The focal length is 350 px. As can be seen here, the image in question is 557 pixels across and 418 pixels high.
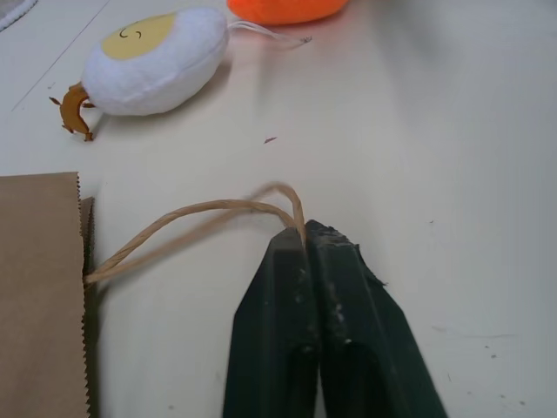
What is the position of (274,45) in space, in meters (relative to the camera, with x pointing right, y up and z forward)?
(-0.003, 0.116, 0.244)

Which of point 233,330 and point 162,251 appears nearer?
point 233,330

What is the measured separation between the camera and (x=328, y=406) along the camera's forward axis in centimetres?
6.3

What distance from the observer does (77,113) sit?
20.0cm

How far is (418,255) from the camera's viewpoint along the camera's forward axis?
0.12 metres

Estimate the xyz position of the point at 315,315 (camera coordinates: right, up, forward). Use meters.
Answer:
(0.007, -0.019, 0.062)

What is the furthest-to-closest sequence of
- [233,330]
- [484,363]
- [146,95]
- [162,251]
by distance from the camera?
[146,95], [162,251], [484,363], [233,330]

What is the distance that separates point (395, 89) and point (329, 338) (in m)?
0.16

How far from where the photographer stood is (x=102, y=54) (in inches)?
7.51

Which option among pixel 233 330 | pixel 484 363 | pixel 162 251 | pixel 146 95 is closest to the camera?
pixel 233 330

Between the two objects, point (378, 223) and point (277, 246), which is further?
point (378, 223)

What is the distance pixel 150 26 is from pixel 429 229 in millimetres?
185

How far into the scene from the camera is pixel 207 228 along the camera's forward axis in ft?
0.46

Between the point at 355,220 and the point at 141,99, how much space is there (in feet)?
0.45

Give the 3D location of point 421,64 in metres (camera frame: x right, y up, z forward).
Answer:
(0.081, 0.082, 0.194)

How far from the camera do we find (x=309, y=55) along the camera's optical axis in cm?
22.6

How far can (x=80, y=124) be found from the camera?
0.664 ft

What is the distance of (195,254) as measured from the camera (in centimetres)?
13.5

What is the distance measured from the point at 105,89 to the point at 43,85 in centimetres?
12.6

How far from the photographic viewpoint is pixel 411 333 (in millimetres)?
62

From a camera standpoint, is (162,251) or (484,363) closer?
(484,363)

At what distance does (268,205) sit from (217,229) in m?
0.02

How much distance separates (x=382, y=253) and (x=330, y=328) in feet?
0.23
